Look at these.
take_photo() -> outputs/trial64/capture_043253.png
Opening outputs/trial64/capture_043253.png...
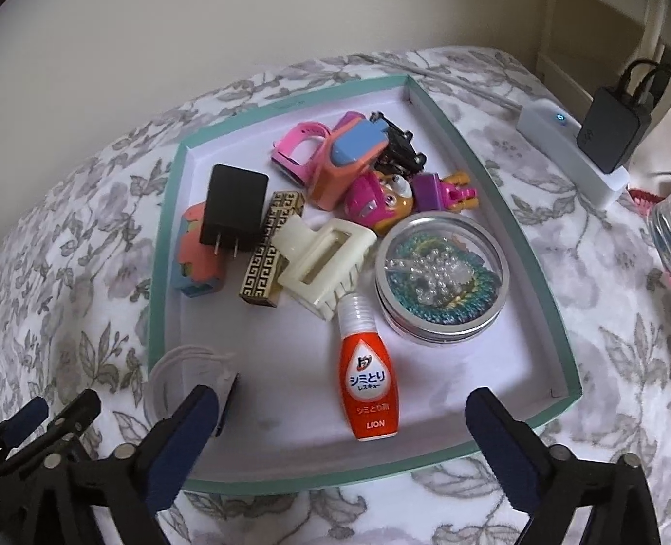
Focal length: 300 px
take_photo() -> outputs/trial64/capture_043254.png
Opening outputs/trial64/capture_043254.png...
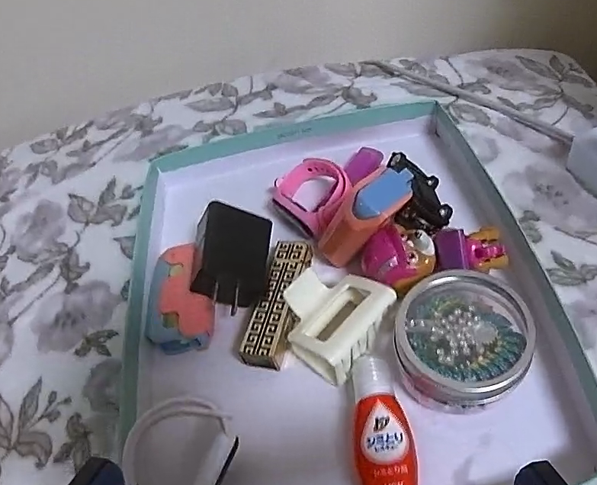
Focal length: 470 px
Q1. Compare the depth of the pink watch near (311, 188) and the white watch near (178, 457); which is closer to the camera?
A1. Closer: the white watch

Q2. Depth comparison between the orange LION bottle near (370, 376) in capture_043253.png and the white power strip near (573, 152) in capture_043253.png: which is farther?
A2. My answer is the white power strip.

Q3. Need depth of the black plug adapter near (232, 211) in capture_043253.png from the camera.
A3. 0.177m or so.

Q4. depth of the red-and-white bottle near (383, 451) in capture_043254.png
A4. Depth: 0.183m.

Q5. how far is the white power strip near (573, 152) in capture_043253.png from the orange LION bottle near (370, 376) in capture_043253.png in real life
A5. Best guess: 0.236m.

